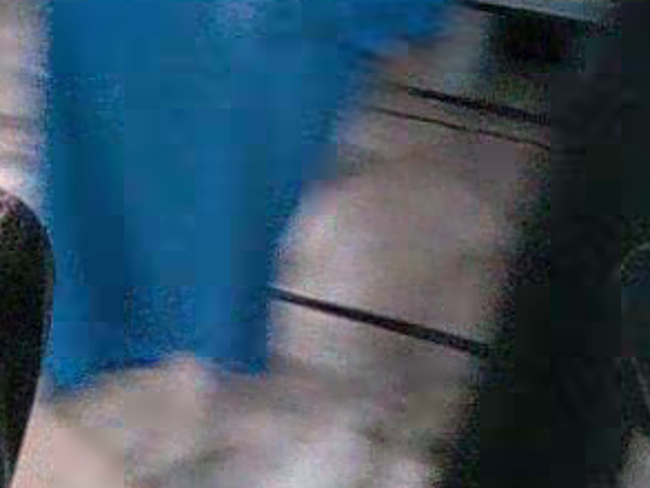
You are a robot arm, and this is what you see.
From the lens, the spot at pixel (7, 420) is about 8.5 centimeters away.
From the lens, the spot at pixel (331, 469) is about 107.2 centimeters away.
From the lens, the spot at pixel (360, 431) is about 112.7 centimeters away.
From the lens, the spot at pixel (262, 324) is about 90.3 centimeters away.
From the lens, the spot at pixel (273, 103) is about 76.2 centimeters away.
